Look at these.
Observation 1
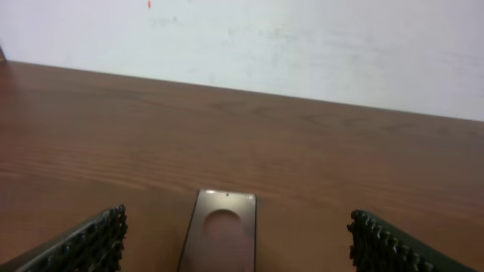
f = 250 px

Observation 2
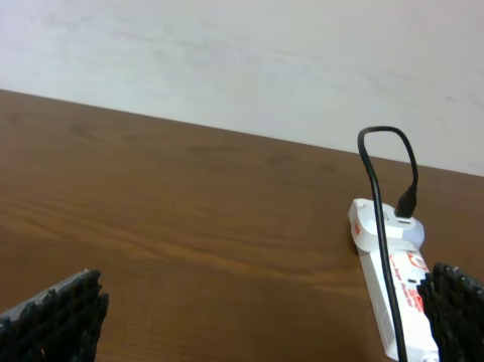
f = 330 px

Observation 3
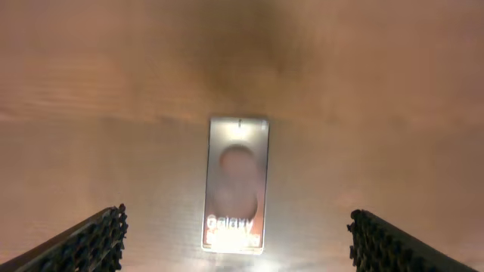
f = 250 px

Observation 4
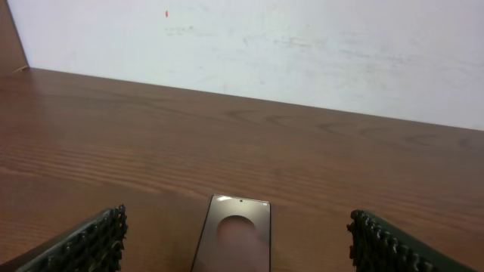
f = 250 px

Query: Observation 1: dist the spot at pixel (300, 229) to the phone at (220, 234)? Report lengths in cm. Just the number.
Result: 9.8
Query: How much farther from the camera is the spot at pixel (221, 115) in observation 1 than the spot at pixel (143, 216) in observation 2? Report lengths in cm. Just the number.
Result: 12.5
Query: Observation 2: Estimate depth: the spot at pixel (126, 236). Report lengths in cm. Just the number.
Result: 34.5
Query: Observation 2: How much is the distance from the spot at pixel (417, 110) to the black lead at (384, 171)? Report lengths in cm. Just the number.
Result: 12.9
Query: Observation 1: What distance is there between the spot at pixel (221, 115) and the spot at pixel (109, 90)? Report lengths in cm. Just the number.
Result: 24.9
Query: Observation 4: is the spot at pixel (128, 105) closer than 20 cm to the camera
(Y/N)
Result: N
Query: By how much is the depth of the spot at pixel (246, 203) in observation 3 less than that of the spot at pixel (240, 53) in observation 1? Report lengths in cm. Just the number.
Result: 25.2
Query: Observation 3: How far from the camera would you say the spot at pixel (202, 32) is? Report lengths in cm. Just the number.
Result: 32.2
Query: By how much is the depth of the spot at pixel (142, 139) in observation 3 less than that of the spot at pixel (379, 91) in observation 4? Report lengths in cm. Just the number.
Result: 28.0
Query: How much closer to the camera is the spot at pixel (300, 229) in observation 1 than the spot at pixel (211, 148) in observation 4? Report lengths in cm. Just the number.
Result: 11.2
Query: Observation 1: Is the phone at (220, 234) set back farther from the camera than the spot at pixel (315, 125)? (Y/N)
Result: N
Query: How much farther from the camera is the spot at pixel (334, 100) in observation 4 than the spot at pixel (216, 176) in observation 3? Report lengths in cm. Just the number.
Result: 29.8
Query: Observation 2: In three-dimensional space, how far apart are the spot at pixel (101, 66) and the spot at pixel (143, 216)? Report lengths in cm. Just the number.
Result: 35.7
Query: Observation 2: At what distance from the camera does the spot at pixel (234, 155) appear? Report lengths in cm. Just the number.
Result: 53.1
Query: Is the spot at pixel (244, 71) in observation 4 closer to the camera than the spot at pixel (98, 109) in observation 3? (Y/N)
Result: N
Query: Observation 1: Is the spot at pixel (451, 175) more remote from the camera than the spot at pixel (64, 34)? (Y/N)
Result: N
